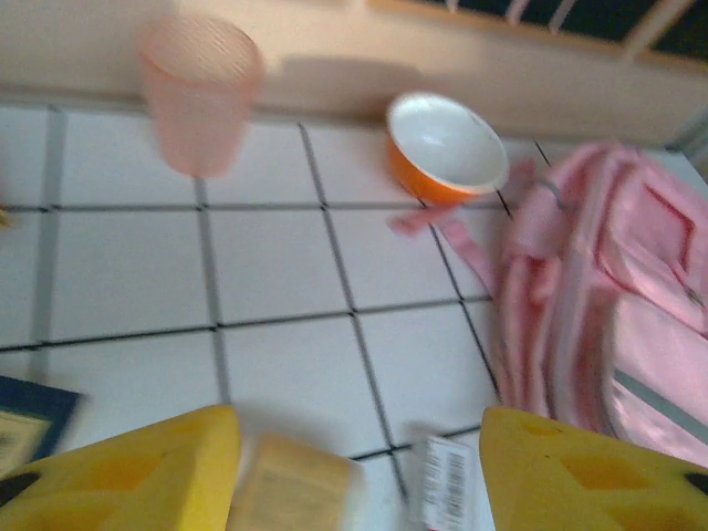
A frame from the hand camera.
How far are the tips of the gripper jaws from the tan block? Reply in plain English. -> Distance from the fingertips to the tan block: 0.145m.
Estimate the distance from the fingertips to the cup. Reply in plain English. -> From the end effector fingertips to the cup it is 0.258m.
